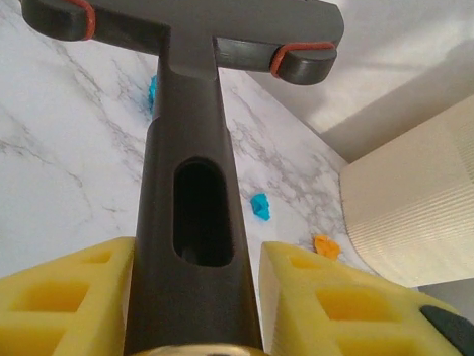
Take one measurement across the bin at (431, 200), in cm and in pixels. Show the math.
Real span ≈ 25.5 cm
Edge pixels: (425, 121), (449, 280)
Span in pixels = √((449 - 425)² + (280 - 121)²) = 161 px
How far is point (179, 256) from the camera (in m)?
0.078
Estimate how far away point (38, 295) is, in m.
0.073
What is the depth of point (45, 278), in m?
0.074
